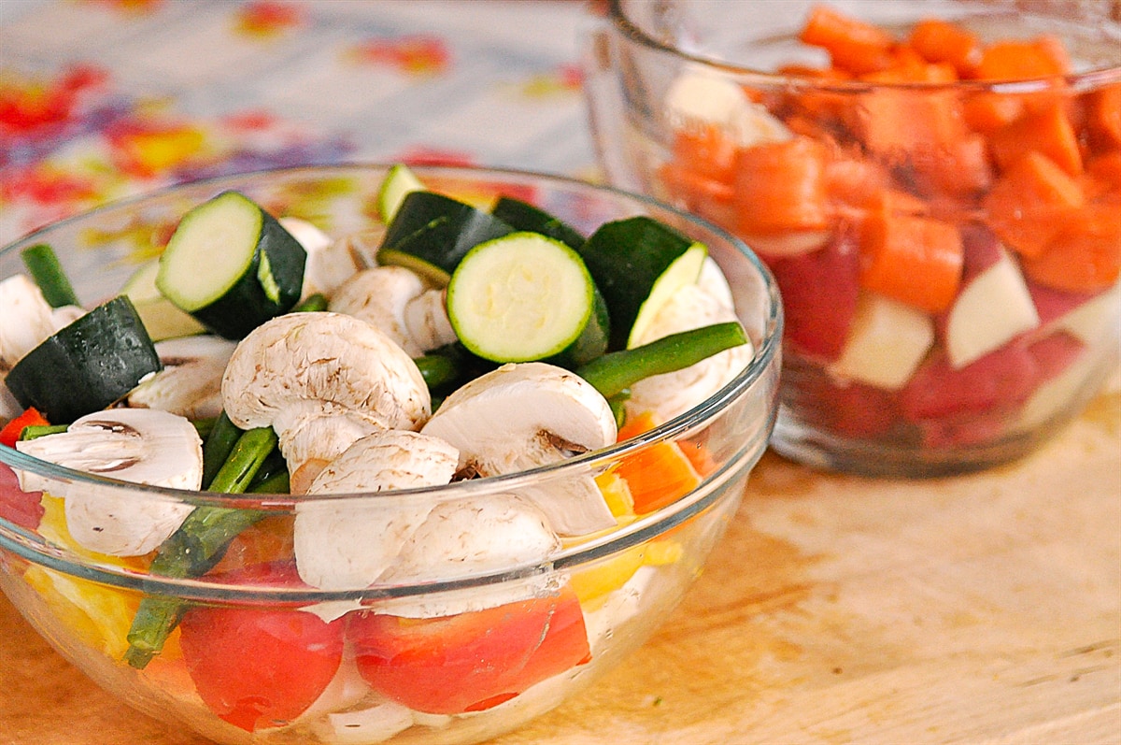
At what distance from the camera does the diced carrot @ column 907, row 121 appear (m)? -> 0.492
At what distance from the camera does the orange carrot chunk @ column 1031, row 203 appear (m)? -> 0.491
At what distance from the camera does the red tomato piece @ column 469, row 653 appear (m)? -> 0.379
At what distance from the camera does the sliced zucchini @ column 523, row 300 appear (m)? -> 0.431
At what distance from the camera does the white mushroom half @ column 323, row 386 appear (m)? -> 0.397
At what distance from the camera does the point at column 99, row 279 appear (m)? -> 0.514
